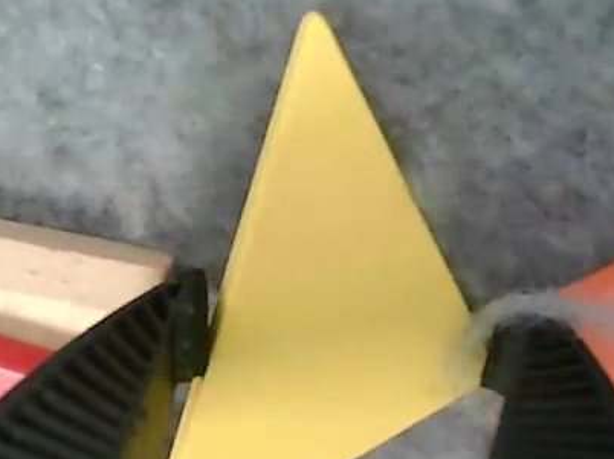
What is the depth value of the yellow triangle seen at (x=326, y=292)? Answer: 11.8 cm
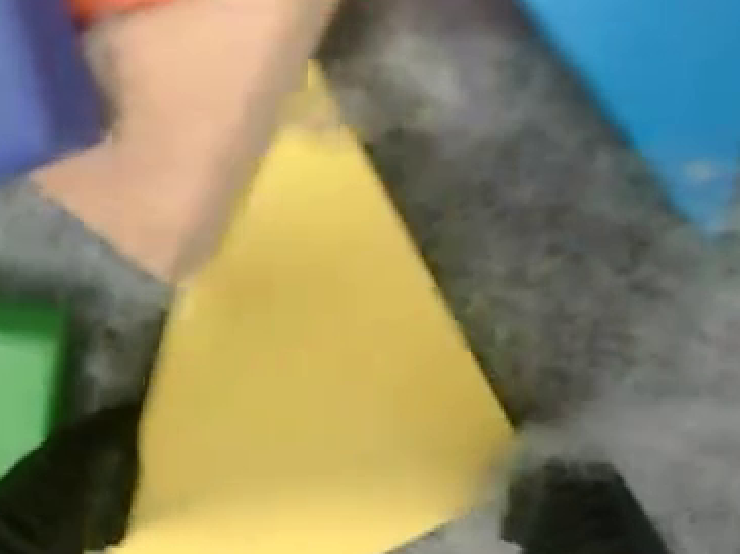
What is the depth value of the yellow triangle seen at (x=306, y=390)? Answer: 10.8 cm
